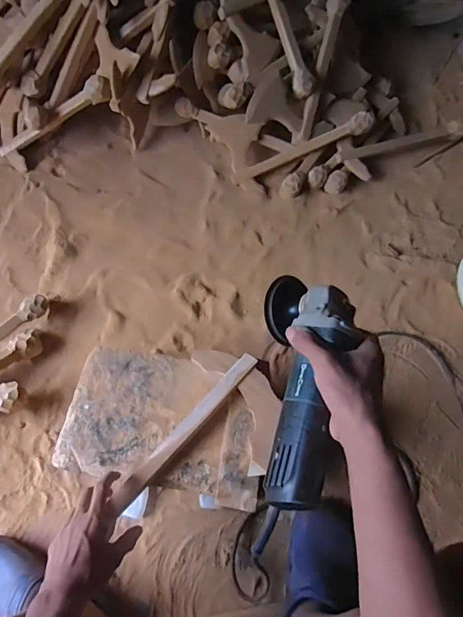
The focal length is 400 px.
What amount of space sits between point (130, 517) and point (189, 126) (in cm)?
100.8

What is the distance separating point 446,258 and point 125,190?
0.830 m

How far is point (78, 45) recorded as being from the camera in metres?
0.958

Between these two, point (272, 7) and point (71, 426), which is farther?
point (272, 7)

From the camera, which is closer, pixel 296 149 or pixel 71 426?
pixel 71 426

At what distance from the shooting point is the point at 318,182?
1056mm

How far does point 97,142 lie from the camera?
1140mm

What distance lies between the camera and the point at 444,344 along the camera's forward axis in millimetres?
910

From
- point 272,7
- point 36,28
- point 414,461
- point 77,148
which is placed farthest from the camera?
point 77,148

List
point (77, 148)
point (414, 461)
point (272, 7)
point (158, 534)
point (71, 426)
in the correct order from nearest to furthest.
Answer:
point (71, 426) → point (158, 534) → point (414, 461) → point (272, 7) → point (77, 148)

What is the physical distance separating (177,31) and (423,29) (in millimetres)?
788

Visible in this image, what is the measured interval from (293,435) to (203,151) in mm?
919

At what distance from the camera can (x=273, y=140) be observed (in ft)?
3.493

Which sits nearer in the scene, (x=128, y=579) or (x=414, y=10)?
(x=128, y=579)

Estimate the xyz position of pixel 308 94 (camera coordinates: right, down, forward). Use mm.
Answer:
(189, -533, 1004)

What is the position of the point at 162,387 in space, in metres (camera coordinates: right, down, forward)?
(-0.120, 0.135, 0.690)

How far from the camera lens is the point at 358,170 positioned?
3.479ft

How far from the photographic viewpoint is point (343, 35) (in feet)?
3.345

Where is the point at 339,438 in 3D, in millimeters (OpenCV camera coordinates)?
(110, 134, 421)

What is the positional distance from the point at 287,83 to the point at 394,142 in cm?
32.8

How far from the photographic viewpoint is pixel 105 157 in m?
1.122

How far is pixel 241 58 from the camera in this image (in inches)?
40.21

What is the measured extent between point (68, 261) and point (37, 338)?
21.1cm
